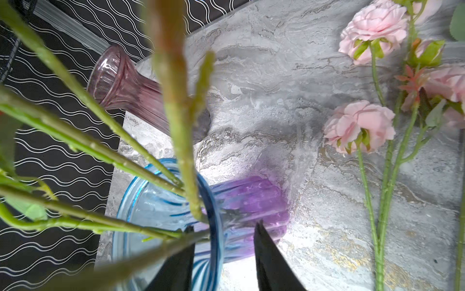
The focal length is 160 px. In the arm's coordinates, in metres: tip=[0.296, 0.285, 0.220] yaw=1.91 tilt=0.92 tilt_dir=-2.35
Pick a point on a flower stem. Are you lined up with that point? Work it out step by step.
Flower stem: pixel (383, 222)
Going straight down, the gripper lands at: (226, 235)
Gap right in the image ≈ 0.112 m
Gap up in the image ≈ -0.004 m
Image right, in the arm's axes = (cos(yaw), sin(yaw)) = (cos(1.91), sin(1.91)) = (-0.333, 0.943)
Image up, in the arm's axes = (-sin(yaw), cos(yaw)) = (-0.943, -0.333)
Move = gap right × image right + gap up × image up = 0.112 × (-0.333, 0.943) + (-0.004) × (-0.943, -0.333) = (-0.034, 0.107) m
New position = tip + move = (0.296, 0.285) + (-0.034, 0.107) = (0.262, 0.392) m
Distance to move = √((-0.034)² + 0.107²) = 0.112 m
Lined up (within 0.02 m)? 0.112 ≥ 0.02, so no
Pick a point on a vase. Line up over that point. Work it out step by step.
Vase: pixel (118, 87)
Going straight down, the gripper lands at: (226, 235)
Gap right in the image ≈ -0.173 m
Gap up in the image ≈ 0.156 m
Image right, in the arm's axes = (cos(yaw), sin(yaw)) = (cos(1.91), sin(1.91)) = (-0.333, 0.943)
Image up, in the arm's axes = (-sin(yaw), cos(yaw)) = (-0.943, -0.333)
Move = gap right × image right + gap up × image up = -0.173 × (-0.333, 0.943) + 0.156 × (-0.943, -0.333) = (-0.089, -0.215) m
New position = tip + move = (0.296, 0.285) + (-0.089, -0.215) = (0.207, 0.070) m
Distance to move = √((-0.089)² + (-0.215)²) = 0.233 m
Lined up before moving (within 0.02 m)? 0.233 ≥ 0.02, so no
